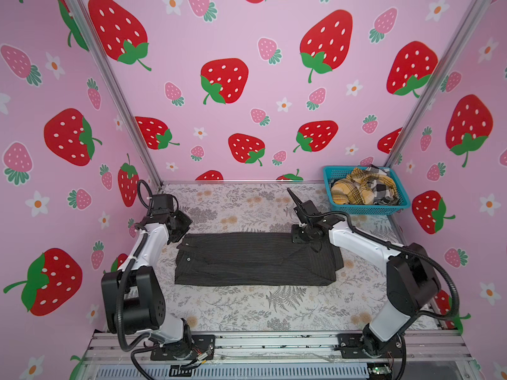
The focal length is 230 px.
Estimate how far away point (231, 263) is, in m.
0.93
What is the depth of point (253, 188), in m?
1.21
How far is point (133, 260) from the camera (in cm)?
47.5
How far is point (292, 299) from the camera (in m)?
0.85
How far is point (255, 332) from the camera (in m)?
0.79
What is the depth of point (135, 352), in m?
0.65
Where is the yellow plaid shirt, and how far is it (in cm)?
(356, 188), 107.3 cm
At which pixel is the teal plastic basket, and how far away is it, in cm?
(352, 189), 106.0 cm
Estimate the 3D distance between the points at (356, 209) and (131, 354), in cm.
98.5
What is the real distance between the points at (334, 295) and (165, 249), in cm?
70.5
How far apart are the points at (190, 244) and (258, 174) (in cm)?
50.7
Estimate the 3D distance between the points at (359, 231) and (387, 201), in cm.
54.7
